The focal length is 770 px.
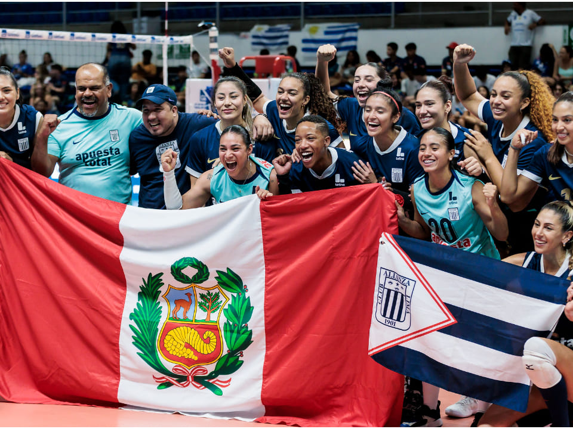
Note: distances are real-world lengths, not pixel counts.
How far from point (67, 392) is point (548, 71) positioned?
12255 mm

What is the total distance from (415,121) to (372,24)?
41.4 ft

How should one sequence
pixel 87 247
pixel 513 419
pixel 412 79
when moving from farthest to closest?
pixel 412 79 > pixel 87 247 > pixel 513 419

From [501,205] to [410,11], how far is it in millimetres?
13531

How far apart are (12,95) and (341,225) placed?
8.02 ft

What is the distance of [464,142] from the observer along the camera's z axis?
4.81 meters

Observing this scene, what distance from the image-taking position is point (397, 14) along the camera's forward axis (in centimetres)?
1744

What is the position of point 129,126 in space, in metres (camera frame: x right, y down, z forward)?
(-1.15, -0.65, 5.61)

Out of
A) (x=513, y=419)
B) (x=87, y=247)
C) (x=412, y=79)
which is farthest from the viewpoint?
(x=412, y=79)

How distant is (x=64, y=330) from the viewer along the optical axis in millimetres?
5011

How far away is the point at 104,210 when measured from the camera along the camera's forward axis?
500cm

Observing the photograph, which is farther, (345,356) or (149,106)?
(149,106)

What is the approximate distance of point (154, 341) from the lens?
484 cm

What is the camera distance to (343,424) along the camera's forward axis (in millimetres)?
4459

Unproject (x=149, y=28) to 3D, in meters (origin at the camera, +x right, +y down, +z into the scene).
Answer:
(-3.38, -4.60, 18.96)

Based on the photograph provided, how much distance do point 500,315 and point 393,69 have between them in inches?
489

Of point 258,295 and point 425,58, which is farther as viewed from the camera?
point 425,58

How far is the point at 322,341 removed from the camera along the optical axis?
14.9 feet

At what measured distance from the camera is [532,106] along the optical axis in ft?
15.7

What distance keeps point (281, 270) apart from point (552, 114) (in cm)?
190

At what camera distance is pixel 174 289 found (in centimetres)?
485

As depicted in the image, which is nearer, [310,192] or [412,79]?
[310,192]

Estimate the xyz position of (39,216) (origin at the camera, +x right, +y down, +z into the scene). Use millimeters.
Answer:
(-1649, 14, 5119)
